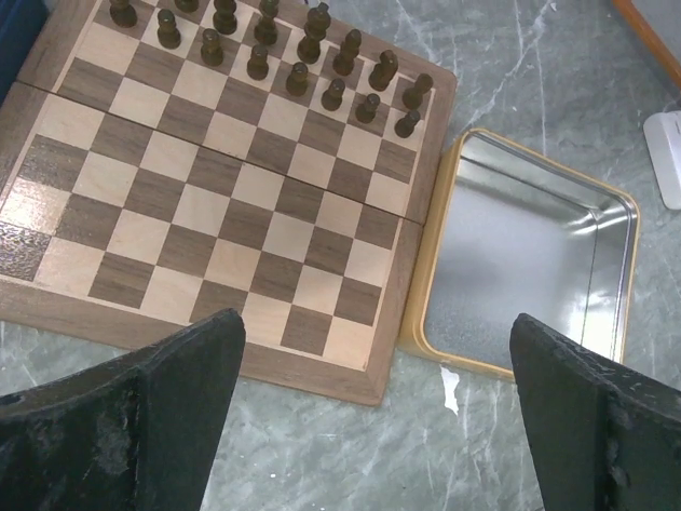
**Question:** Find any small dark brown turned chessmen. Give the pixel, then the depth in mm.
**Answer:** 295,79, 338 millimeters

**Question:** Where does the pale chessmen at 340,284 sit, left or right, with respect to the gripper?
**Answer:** I can't tell, because I don't see any pale chessmen.

